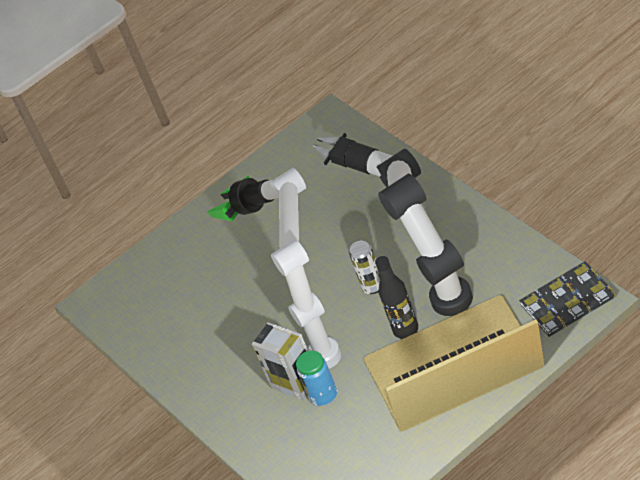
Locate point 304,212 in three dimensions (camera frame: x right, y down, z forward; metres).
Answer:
(-0.037, -0.066, 4.789)

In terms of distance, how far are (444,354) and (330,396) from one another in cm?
26.5

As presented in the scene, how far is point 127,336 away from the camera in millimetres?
4666

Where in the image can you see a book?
(567, 298)

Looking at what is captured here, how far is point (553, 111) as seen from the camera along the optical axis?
18.788ft

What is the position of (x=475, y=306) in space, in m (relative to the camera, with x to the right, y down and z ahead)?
(0.344, 0.147, 4.440)

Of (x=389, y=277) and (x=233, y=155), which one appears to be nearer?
(x=389, y=277)

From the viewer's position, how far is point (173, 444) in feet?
17.266

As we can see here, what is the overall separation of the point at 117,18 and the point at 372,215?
55.03 inches

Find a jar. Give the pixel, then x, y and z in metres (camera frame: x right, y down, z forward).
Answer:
[316, 378], at (-0.008, 0.297, 4.304)

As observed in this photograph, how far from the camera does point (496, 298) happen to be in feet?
14.565

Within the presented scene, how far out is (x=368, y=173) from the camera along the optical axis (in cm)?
467.8

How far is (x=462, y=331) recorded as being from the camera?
4.401 m

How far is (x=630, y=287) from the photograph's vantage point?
5.222 m

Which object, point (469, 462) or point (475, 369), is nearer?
point (475, 369)

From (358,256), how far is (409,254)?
19.1 centimetres

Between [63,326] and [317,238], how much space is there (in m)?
1.203

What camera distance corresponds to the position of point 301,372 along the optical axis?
14.112 ft

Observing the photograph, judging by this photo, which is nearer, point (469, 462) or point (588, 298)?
point (588, 298)
